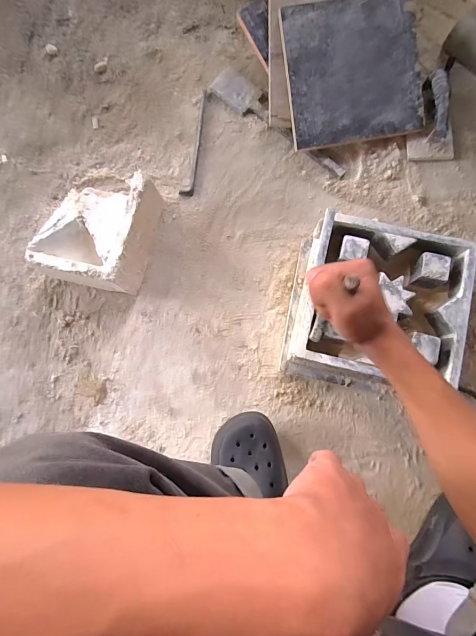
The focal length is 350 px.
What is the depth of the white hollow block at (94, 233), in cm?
62.8
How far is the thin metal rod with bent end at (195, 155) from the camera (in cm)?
68.9
